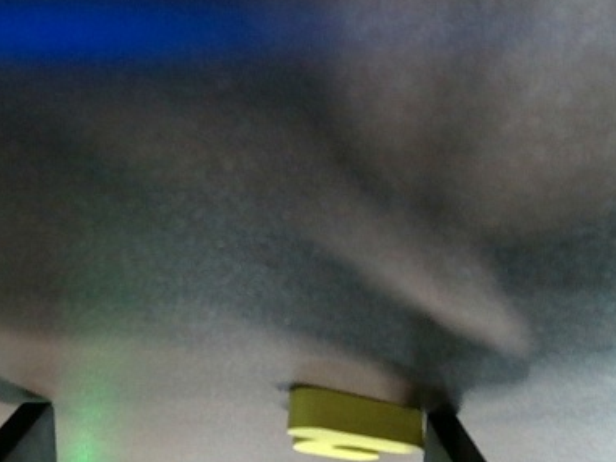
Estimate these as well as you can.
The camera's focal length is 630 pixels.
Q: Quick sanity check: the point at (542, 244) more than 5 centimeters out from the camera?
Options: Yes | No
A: Yes
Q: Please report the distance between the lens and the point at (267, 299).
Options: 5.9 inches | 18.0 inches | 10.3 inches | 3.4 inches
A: 3.4 inches
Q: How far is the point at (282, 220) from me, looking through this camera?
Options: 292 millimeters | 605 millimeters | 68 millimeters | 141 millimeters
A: 68 millimeters
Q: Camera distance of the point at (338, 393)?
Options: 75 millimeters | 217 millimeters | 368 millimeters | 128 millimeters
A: 128 millimeters
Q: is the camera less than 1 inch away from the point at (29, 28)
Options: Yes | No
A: No
